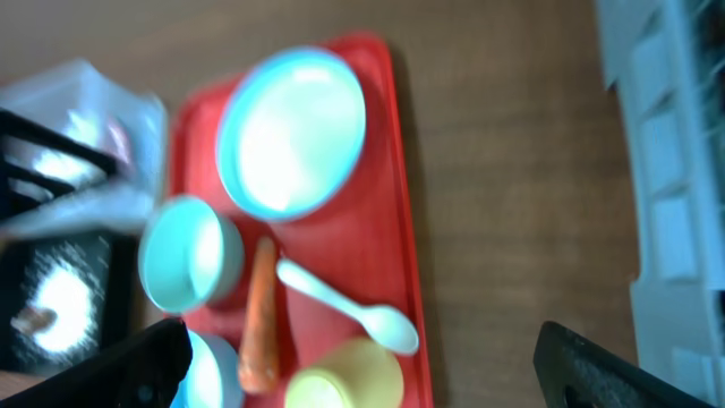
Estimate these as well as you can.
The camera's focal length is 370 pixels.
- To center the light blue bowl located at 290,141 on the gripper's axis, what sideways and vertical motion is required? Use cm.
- Left 7.7 centimeters, down 3.5 centimeters.
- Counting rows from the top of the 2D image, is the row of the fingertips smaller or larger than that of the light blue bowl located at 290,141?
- Larger.
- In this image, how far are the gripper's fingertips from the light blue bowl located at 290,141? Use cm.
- ~33.4 centimeters.
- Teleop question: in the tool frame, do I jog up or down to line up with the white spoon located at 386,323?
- Down.
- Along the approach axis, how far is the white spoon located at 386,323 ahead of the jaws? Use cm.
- ~16.9 centimeters.
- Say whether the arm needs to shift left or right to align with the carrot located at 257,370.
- Left.
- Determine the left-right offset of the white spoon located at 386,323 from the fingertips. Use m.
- Right 0.023 meters.
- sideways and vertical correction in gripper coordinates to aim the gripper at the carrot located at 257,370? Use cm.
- Left 9.2 centimeters, down 20.1 centimeters.
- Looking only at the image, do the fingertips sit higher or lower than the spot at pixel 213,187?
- Lower.
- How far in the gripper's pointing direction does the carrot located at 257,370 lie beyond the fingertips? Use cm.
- ~16.4 centimeters.
